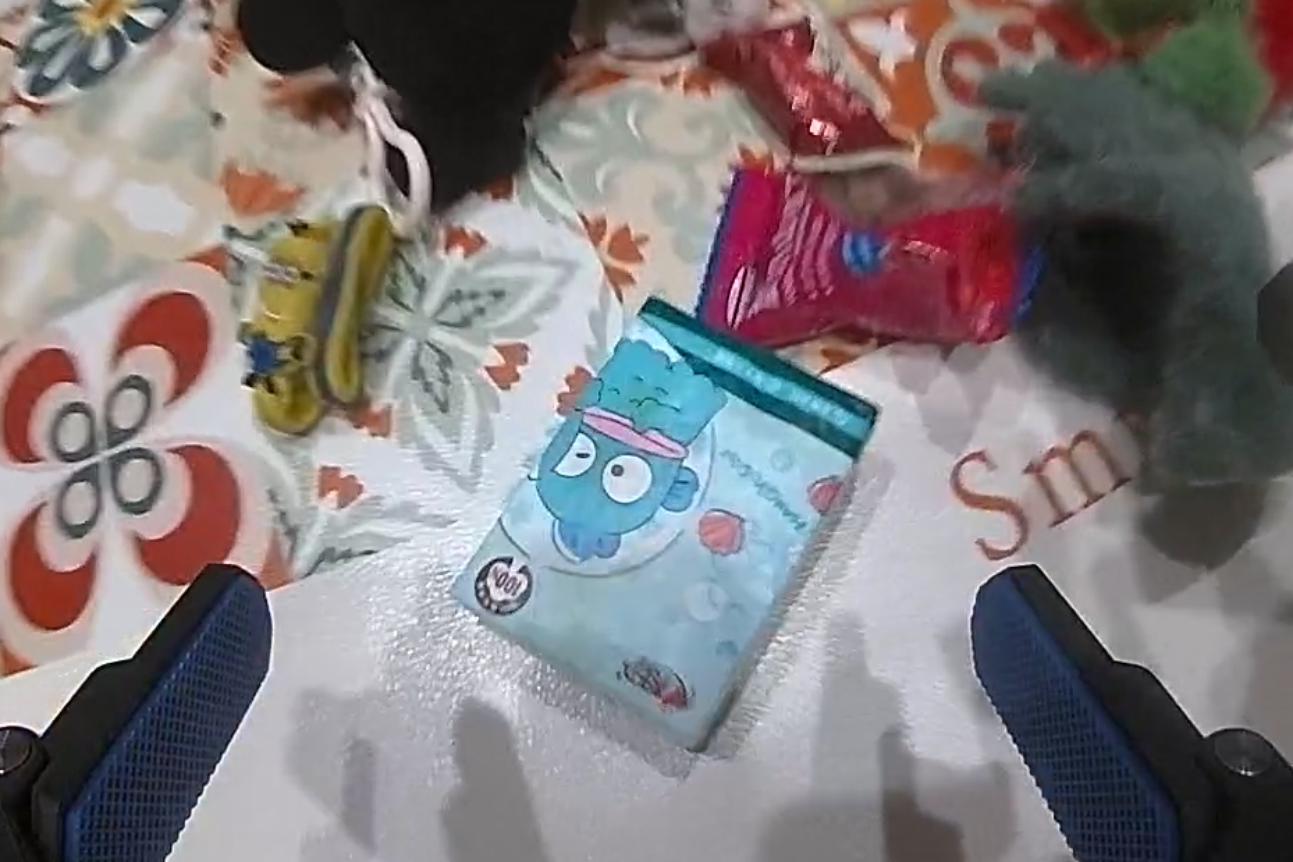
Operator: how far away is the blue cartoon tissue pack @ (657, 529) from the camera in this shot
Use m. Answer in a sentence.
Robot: The depth of the blue cartoon tissue pack @ (657, 529) is 0.147 m.
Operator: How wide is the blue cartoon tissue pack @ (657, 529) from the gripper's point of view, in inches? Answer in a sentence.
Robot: The width of the blue cartoon tissue pack @ (657, 529) is 2.0 in.
